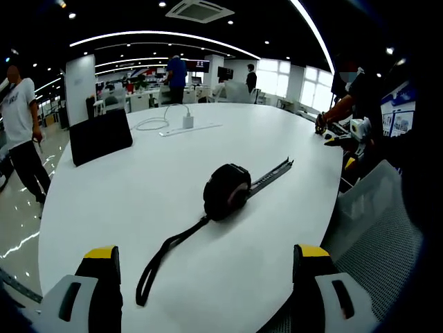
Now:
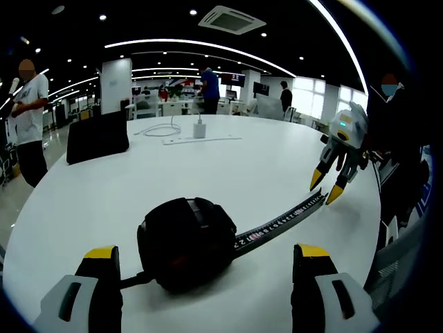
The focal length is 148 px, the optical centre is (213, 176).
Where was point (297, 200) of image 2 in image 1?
[273, 166]
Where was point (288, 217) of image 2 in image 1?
[270, 175]
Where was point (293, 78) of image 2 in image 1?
[257, 60]
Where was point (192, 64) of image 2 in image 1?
[154, 53]
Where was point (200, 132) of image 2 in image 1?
[189, 123]
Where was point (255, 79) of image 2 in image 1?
[219, 63]
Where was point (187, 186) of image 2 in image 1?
[200, 164]
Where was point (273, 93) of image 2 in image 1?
[237, 76]
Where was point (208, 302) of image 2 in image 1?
[243, 224]
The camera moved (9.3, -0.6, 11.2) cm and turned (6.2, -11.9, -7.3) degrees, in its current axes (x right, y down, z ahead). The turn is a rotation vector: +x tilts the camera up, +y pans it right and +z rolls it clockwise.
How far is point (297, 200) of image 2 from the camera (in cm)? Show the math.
Same point in image 1: (273, 166)
Lens distortion: too large to triangulate
Depth ~ 25.0 cm
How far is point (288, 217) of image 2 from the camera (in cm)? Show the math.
Same point in image 1: (270, 175)
Lens distortion: too large to triangulate
Depth ~ 20.0 cm
